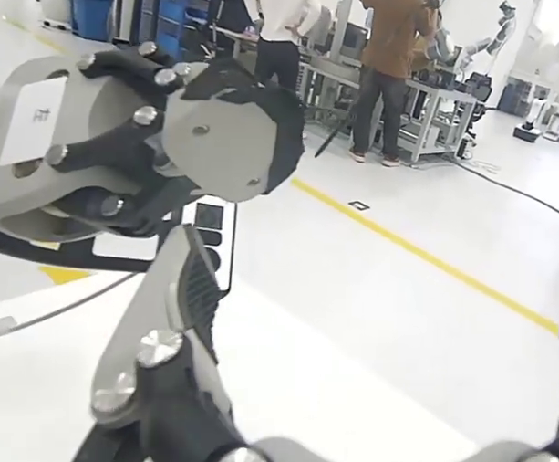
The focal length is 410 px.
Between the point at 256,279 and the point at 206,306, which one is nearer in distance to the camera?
the point at 206,306

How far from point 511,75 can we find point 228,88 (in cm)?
668.5

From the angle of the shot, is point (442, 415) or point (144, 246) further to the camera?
point (442, 415)

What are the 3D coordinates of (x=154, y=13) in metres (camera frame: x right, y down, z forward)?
(-1.255, -2.349, 4.716)

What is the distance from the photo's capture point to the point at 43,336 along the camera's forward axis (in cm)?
52.0

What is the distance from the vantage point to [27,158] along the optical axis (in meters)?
0.178

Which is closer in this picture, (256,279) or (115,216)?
(115,216)

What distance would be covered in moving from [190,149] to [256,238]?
6.426ft

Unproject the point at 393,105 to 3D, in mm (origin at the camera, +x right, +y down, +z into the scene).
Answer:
(980, -1081, 3306)

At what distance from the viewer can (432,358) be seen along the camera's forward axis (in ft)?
4.985

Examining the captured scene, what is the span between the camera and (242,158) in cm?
16.7

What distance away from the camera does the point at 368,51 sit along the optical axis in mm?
3139

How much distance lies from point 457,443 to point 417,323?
1.335m

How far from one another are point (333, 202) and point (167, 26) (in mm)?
3242

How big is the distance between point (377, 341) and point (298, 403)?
46.61 inches

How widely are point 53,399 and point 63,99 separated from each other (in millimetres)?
353

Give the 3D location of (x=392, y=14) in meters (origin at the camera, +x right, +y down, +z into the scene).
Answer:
(0.861, -1.680, 2.902)

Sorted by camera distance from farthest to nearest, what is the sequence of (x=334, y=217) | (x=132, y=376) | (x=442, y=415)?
1. (x=334, y=217)
2. (x=442, y=415)
3. (x=132, y=376)

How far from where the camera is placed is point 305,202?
2.600 m

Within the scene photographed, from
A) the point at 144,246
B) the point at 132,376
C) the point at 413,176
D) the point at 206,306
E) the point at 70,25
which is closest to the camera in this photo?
the point at 132,376

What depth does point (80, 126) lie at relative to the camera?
17.6 centimetres

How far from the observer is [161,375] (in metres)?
0.085

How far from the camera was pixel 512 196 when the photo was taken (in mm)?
3625
